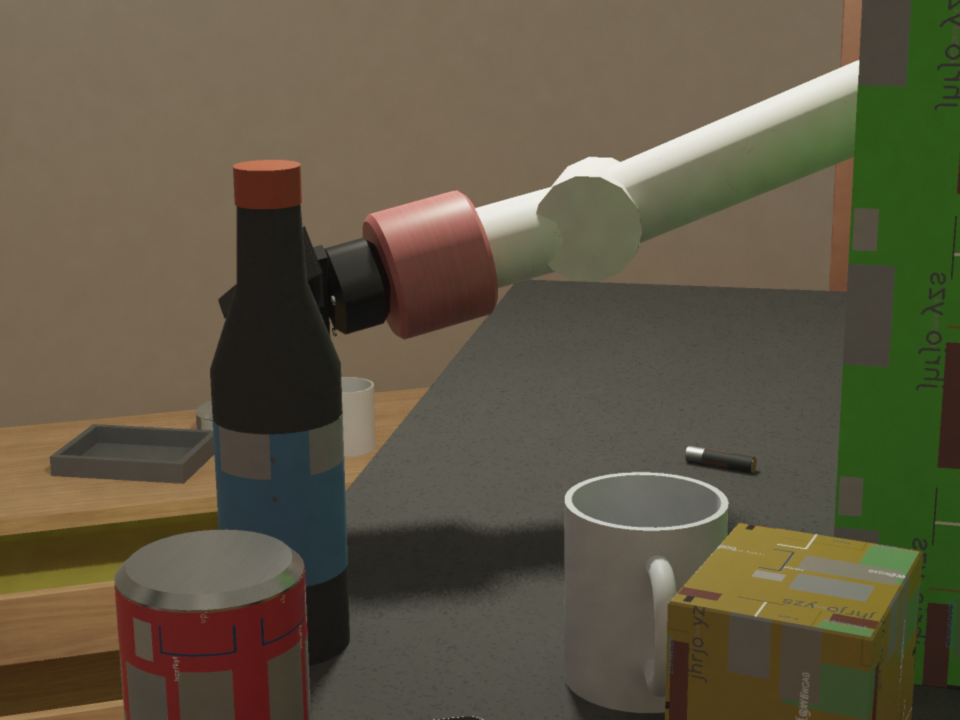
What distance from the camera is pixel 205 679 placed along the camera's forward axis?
0.553 m

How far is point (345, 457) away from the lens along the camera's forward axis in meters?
1.907

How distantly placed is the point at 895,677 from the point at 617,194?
40.4 cm

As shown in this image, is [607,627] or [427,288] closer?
[607,627]

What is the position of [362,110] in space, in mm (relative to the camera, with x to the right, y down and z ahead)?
(-253, -538, 3542)

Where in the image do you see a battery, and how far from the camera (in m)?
(721, 459), 1.020 m

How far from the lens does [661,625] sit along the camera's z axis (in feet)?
2.205

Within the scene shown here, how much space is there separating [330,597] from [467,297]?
0.194m

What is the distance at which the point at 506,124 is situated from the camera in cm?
364.4

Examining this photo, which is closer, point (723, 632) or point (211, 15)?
point (723, 632)

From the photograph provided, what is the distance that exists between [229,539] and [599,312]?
84.3 centimetres

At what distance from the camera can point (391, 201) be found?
11.854 ft

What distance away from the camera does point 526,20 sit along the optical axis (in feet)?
11.795

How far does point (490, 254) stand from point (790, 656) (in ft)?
1.342

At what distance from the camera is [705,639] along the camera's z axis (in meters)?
0.518

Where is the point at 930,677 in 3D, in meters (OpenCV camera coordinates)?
(0.203, 0.143, 0.740)

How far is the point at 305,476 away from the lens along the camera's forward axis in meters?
0.743

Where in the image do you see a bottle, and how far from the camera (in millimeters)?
[282, 402], 730 millimeters

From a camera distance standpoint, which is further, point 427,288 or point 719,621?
point 427,288
